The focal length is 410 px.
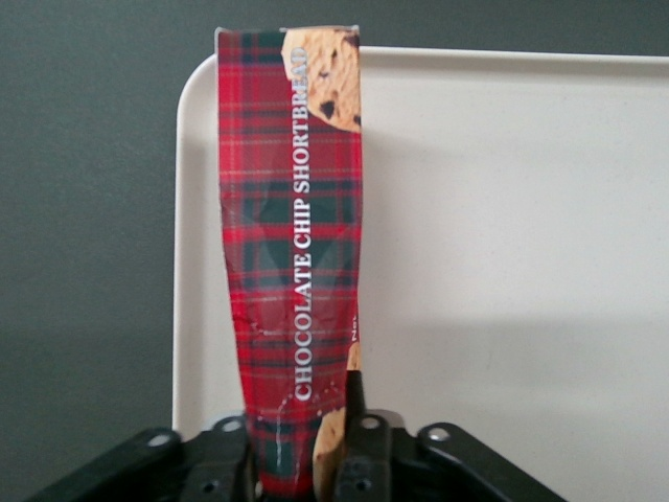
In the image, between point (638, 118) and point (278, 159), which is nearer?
point (278, 159)

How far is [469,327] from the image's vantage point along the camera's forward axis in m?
0.196

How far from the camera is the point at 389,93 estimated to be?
0.636 feet

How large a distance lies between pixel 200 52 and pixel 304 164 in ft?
0.404

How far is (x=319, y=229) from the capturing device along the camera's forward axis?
0.348 ft

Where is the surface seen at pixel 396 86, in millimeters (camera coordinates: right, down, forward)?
(28, -82, 194)

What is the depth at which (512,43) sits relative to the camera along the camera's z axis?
19.5 centimetres

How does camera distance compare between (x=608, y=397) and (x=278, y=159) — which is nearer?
(x=278, y=159)

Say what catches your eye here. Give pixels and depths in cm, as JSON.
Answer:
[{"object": "tray", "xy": [502, 209], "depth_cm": 19.6}]

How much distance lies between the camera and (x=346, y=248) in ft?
0.352

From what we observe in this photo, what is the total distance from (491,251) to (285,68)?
0.135m

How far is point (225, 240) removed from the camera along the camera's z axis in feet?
0.345

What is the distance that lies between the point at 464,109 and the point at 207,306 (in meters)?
0.155

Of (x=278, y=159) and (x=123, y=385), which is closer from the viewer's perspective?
(x=278, y=159)

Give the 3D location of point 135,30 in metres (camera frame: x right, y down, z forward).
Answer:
(-0.094, -0.105, 0.188)

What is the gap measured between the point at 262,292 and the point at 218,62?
6.1 centimetres

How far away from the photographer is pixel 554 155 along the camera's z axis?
7.76 inches

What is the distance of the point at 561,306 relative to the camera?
0.197 metres
